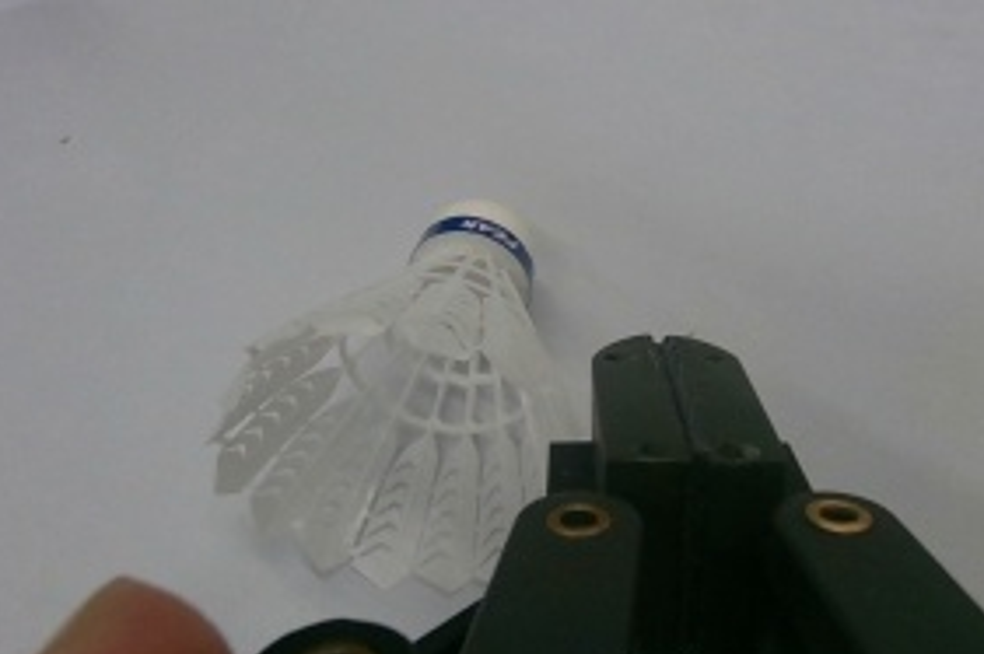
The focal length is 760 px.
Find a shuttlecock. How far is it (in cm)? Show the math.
Location: (376, 491)
Edges: (308, 560), (520, 222)
Size in the image = sqrt((520 - 308)**2 + (560 - 222)**2) = 399 px
Real size ~ 8.2 cm
Depth = focal length * real size / size in the image = 760 * 8.2 / 399 = 15.6 cm
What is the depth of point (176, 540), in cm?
15.3
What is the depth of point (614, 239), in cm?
18.9
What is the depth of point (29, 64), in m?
0.235
